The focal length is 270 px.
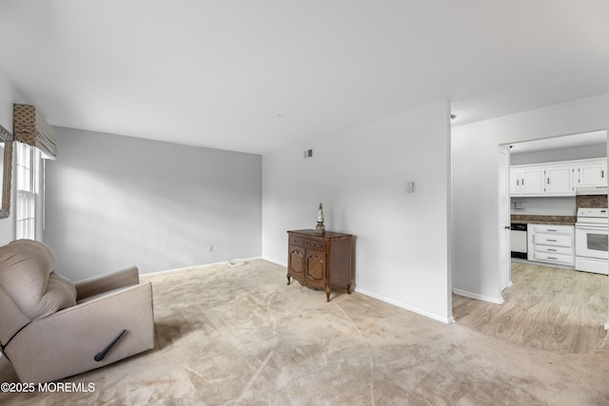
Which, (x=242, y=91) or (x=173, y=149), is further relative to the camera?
(x=173, y=149)

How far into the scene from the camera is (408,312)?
3174mm

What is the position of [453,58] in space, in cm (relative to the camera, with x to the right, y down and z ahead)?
(114, -111, 208)

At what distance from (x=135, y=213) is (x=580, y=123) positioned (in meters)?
6.07

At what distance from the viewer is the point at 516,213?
20.3 ft

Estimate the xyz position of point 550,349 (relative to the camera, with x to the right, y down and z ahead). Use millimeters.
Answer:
(2142, 1276, 2371)

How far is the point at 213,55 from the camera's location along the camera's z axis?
2.06 metres

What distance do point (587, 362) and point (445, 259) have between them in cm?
125

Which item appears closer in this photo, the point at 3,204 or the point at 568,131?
the point at 3,204

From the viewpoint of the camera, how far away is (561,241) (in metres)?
5.14

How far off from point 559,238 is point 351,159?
14.8ft

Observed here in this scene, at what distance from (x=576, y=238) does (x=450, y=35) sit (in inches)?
212

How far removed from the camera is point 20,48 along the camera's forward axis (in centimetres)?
197

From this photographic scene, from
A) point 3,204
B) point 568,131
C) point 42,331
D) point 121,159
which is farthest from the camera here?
point 121,159

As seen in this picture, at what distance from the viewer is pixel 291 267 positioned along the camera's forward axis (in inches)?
162

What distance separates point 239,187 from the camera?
5.75 m

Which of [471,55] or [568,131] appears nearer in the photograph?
[471,55]

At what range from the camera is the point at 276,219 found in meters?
5.65

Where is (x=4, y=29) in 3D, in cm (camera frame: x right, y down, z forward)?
(-193, -112, 175)

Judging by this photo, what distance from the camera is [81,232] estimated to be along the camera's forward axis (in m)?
4.15

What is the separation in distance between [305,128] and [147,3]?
2.72 meters

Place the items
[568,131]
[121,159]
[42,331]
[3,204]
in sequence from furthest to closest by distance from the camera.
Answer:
1. [121,159]
2. [568,131]
3. [3,204]
4. [42,331]

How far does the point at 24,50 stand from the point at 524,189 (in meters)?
7.79
